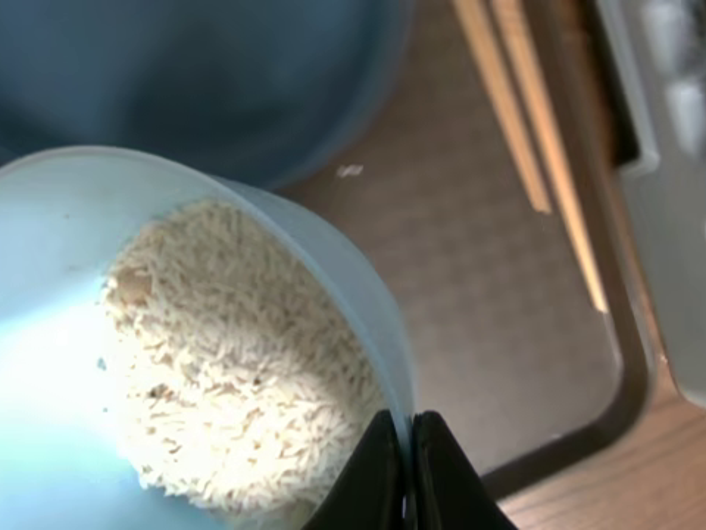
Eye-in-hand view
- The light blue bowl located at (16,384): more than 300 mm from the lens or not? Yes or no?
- No
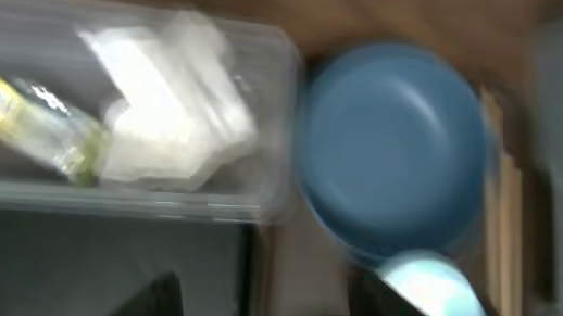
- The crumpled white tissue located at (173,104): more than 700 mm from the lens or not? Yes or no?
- No
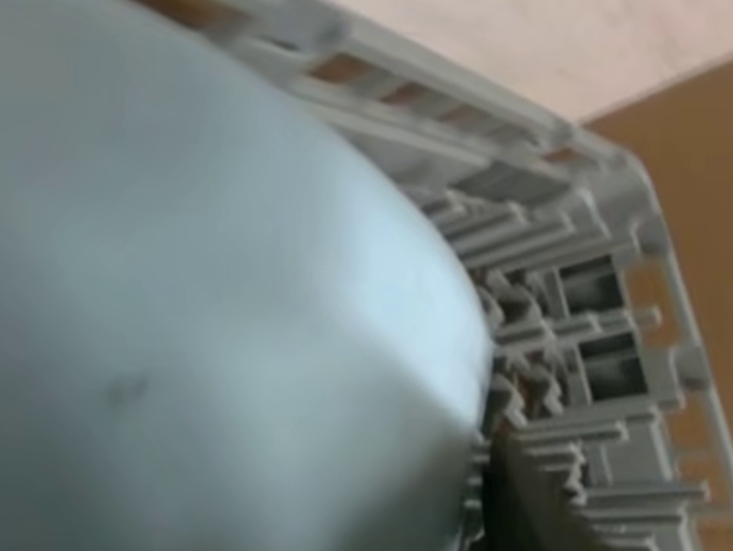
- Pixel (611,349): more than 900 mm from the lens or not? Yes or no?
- No
